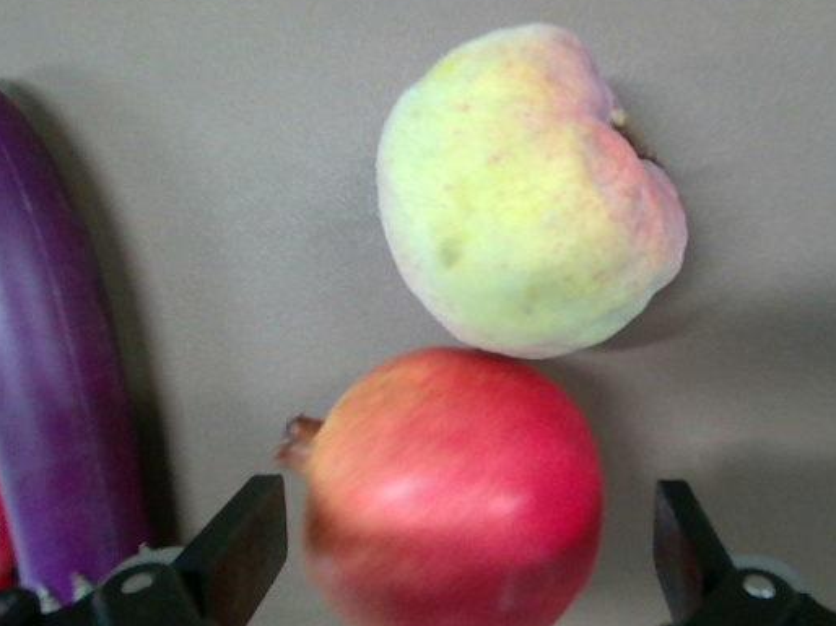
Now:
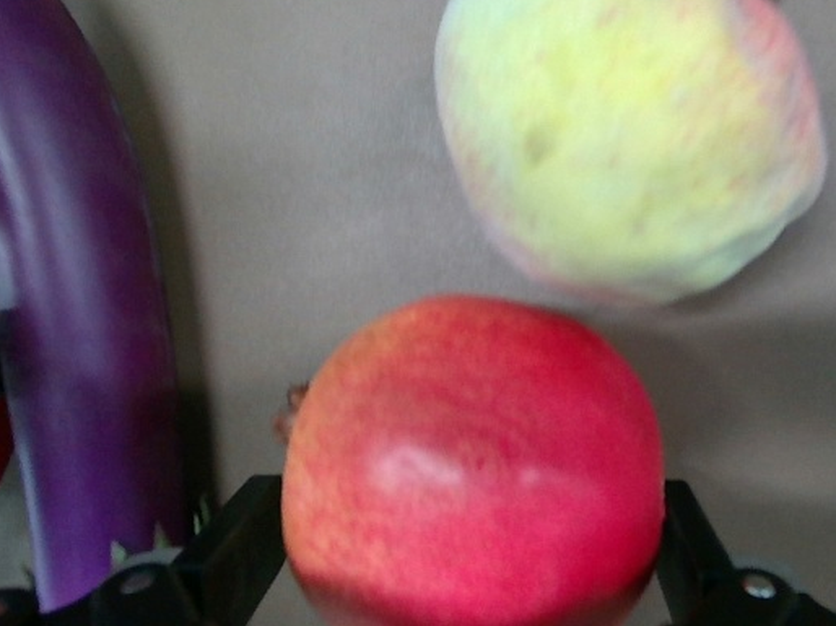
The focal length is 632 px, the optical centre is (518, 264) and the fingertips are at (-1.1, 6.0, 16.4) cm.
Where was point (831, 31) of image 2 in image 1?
[709, 113]
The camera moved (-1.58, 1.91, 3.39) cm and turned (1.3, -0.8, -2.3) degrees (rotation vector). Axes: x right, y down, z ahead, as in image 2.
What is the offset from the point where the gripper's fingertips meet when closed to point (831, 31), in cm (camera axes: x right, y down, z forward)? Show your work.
Match in image 1: (709, 113)
Lens distortion: small
Corrected for the turn = (709, 113) rotated by (-1.3, 0.8, 2.3) degrees = (723, 135)
Shift in x = 723 - 831 = -108 px
Pixels from centre = 723 - 518 = 205 px
Depth = (focal length × move right - pixels from centre × move ahead) / shift = (632 × (-1.58) - 205 × 3.39) / (-108) = (-998.56 - 694.95) / (-108) = -1693.51 / (-108) = 15.7 cm
Right of the camera = (x - centre x) × depth / focal length = (831 - 518) × 15.7 / 632 = 7.8 cm
Down from the camera = (y - centre y) × depth / focal length = (31 - 264) × 15.7 / 632 = -5.8 cm
Offset = (right, down, depth) - fingertips = (7.8, -5.8, 15.7) - (-1.1, 6.0, 16.4) = (8.9, -11.8, -0.7) cm
Between the fingers? no
